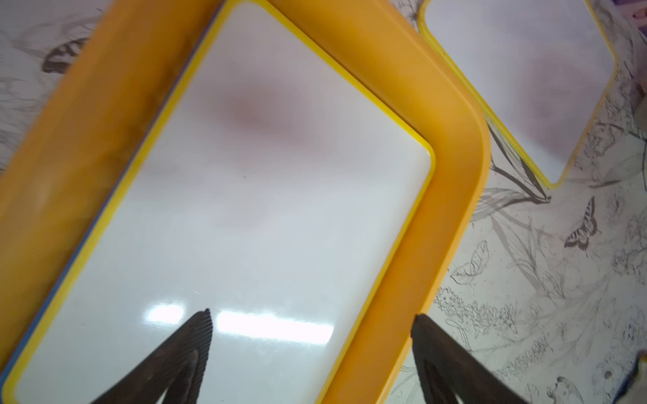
You're trying to reach the whiteboard located at [279, 178]. Move left or right?
A) right
B) left
-> B
would 7 centimeters of forward travel leave the gripper short of the whiteboard located at [279, 178]
A) Yes
B) No
-> A
